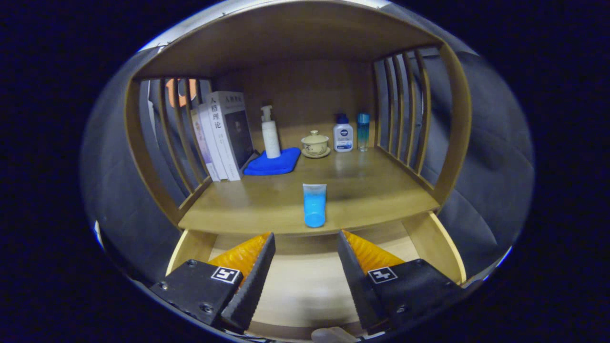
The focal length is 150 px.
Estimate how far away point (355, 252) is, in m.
0.103
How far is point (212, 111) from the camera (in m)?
0.270
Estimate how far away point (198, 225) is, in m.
0.219
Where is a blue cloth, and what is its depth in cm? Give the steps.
Position in the image: (263, 166)
Endpoints: (247, 166), (297, 159)
Size in pixels = sqrt((297 - 247)^2 + (166 - 159)^2) = 50 px
Real size ≈ 14.3 cm
Distance = focal length * real size / size in pixels = 150 * 14.3 / 50 = 42.9 cm
